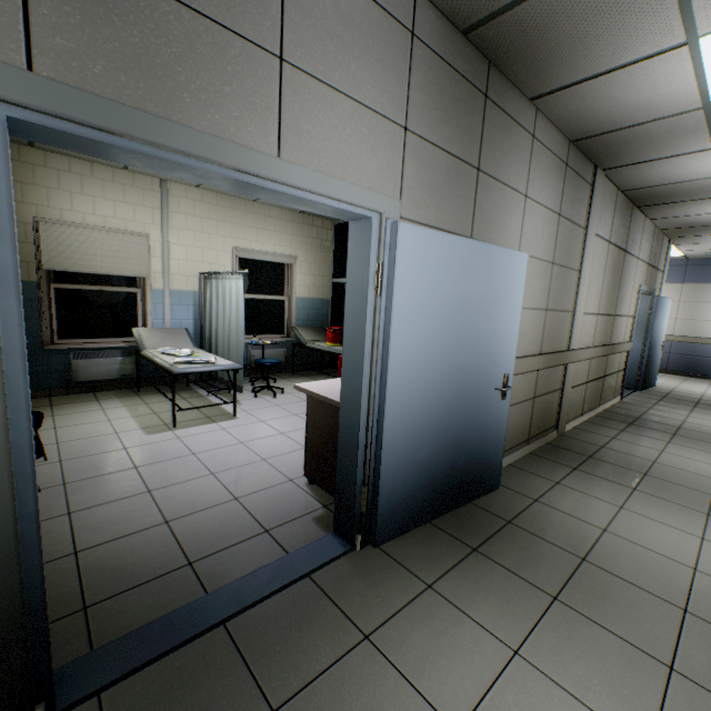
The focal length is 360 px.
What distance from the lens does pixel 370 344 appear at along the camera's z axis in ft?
6.97

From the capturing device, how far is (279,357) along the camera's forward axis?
7.32m

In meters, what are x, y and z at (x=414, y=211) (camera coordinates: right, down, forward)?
(0.37, -0.90, 2.21)

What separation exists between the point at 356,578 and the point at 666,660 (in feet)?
5.01

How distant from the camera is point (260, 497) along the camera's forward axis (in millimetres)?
2854

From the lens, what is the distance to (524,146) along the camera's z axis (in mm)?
2994

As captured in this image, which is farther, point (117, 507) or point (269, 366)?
point (269, 366)

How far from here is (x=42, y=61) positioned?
3.43ft

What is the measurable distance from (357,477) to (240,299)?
3490mm

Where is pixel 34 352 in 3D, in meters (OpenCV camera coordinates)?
(-4.41, -0.04, 4.89)

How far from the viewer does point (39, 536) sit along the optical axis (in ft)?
3.97

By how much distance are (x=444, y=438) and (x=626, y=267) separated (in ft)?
17.4

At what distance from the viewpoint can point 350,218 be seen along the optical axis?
6.68 ft

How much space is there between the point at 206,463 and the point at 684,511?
422 cm

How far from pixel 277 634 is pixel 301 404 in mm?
3735

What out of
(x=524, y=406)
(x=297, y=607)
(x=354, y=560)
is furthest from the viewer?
(x=524, y=406)

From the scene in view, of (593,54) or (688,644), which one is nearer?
(688,644)

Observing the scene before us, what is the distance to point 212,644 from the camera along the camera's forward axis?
1.63m

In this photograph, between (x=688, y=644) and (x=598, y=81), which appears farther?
(x=598, y=81)

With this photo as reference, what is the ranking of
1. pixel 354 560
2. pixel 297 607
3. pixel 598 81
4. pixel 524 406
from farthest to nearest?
pixel 524 406 > pixel 598 81 > pixel 354 560 > pixel 297 607

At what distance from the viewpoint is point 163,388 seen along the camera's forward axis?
19.1 ft

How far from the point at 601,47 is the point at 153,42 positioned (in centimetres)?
266

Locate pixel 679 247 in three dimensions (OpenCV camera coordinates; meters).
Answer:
(7.68, -2.57, 8.43)
